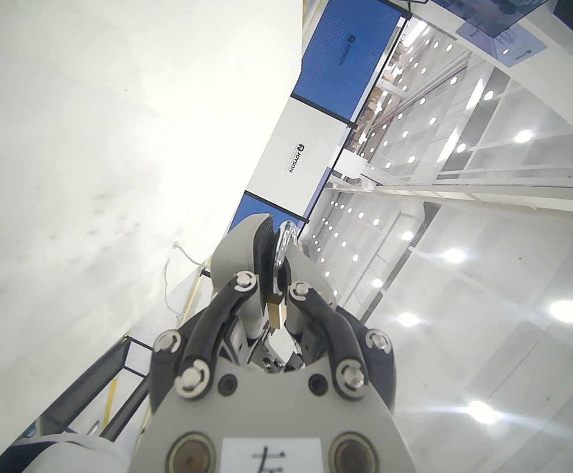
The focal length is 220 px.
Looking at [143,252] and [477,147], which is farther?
[477,147]

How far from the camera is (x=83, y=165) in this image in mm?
127

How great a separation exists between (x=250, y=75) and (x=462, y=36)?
126.31 inches

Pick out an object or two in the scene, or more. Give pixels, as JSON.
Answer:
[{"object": "silver shackle", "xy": [284, 239]}]

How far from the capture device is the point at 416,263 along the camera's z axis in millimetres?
4943

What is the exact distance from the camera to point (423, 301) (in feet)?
14.793

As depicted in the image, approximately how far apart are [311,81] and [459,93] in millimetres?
4666

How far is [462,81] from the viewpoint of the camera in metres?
4.549

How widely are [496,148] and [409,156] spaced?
225.9 centimetres

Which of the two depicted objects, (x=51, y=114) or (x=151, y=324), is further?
(x=151, y=324)

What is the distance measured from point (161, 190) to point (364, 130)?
8453 mm

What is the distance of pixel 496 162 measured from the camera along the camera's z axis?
145.20 inches

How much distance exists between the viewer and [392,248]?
5751mm

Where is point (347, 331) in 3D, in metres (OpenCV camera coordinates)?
(0.025, 0.034, 0.077)

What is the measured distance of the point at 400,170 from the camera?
603.2 cm

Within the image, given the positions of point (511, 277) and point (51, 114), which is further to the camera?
point (511, 277)

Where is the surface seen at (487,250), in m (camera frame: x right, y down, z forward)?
(3.829, 0.251, 3.708)

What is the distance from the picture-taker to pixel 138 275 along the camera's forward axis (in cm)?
26.9
